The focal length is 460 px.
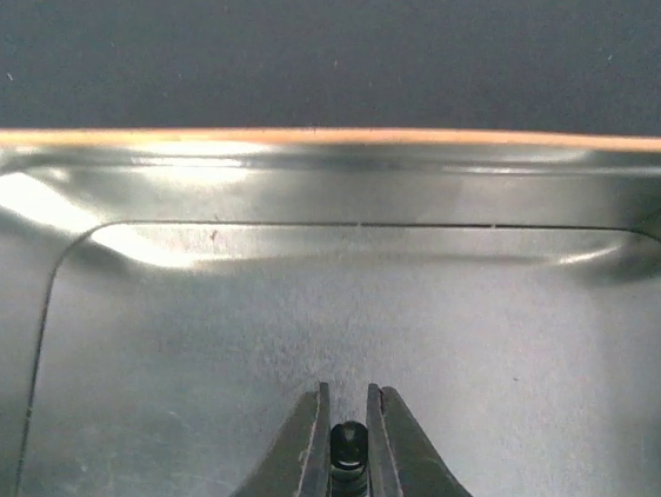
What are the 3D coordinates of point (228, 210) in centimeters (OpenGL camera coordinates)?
(-2.6, 1.0, -12.1)

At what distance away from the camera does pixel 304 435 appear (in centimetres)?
7.0

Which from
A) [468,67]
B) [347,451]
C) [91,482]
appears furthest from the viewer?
[468,67]

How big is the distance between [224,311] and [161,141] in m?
0.058

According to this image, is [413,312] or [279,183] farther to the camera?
[413,312]

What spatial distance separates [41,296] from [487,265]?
0.127 metres

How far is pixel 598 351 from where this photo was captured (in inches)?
4.90

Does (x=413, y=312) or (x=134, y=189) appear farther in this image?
(x=413, y=312)

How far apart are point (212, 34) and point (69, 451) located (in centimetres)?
13.2

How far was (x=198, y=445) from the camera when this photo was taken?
0.389ft

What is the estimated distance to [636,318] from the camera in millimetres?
127

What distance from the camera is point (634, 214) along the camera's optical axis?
0.398 ft

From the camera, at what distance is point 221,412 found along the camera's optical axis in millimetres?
121

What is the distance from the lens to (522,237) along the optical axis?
132mm

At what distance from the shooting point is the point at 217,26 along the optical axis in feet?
0.506

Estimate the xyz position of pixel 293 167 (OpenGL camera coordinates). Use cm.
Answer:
(-0.7, 1.6, -9.4)

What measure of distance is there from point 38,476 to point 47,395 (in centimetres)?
2.0

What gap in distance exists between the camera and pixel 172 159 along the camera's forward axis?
0.089m

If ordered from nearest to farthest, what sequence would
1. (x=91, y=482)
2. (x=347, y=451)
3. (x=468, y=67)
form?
(x=347, y=451), (x=91, y=482), (x=468, y=67)

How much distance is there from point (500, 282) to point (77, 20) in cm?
16.0

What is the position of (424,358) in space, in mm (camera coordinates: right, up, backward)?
(25, -30, -124)
